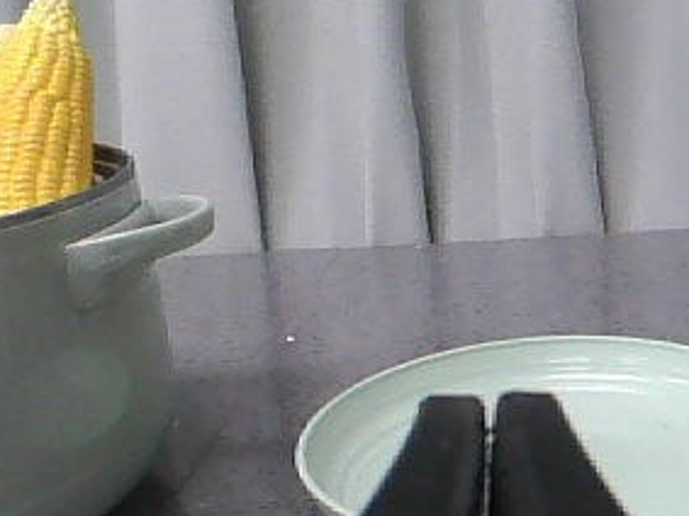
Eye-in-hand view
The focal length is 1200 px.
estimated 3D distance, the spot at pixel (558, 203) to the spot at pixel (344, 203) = 159 millimeters.
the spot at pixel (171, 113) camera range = 893 millimeters.
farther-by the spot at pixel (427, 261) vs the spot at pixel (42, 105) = 331 millimeters.
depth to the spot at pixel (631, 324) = 663 millimeters.
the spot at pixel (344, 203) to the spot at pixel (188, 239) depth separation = 446 millimeters.
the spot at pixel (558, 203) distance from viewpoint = 869 millimeters.
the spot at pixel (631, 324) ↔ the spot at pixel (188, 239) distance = 301 millimeters.
